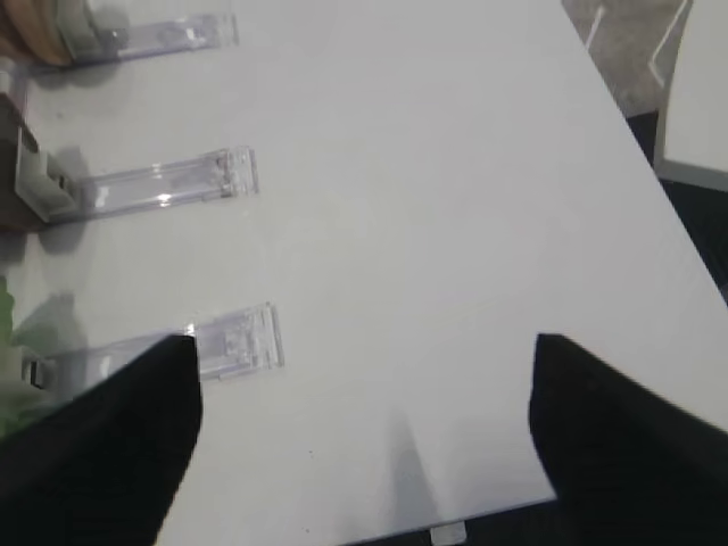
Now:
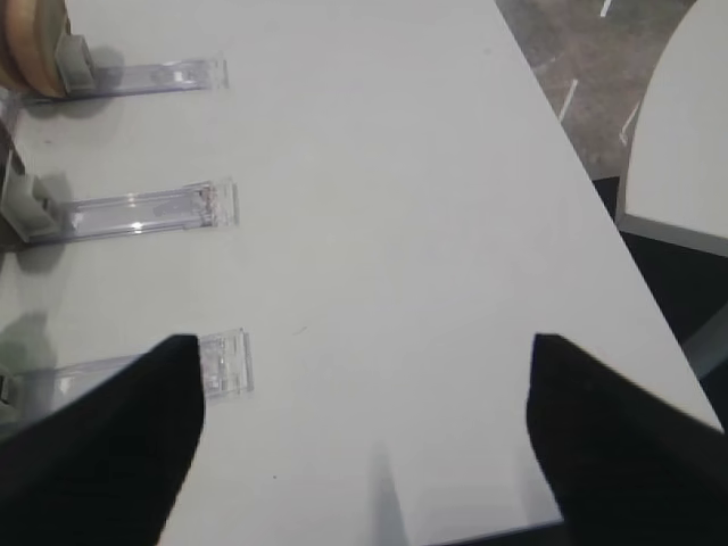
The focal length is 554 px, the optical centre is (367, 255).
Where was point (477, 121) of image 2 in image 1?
[505, 67]
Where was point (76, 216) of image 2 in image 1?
[94, 192]
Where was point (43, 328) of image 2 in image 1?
[72, 309]
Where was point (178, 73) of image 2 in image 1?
[188, 30]
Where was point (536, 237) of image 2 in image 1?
[571, 193]
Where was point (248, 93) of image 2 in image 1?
[260, 50]
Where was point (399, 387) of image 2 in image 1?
[433, 357]
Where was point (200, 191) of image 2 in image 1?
[217, 160]
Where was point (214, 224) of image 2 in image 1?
[234, 194]
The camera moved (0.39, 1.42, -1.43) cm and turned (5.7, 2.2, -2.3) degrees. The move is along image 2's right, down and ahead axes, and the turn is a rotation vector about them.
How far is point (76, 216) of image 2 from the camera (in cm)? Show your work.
Match in image 1: (94, 192)
Lens distortion: small
With the camera's turn undone = (94, 192) rotated by (-5.7, -2.2, 2.3) degrees = (71, 235)
Disparity in y = 235 - 216 = 19 px
Pixels from centre = 235 - 255 = -20 px
Depth = (focal length * move down - pixels from centre * move ahead) / disparity = (554 * 1.42 - (-20) * (-1.43)) / 19 = (786.68 - 28.6) / 19 = 758.08 / 19 = 39.9 cm
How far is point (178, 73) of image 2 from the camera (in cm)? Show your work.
Match in image 1: (188, 30)
Lens distortion: small
With the camera's turn undone = (188, 30) rotated by (-5.7, -2.2, 2.3) degrees = (179, 82)
Disparity in y = 82 - 73 = 9 px, too small to triangulate
Depth: about 48.6 cm
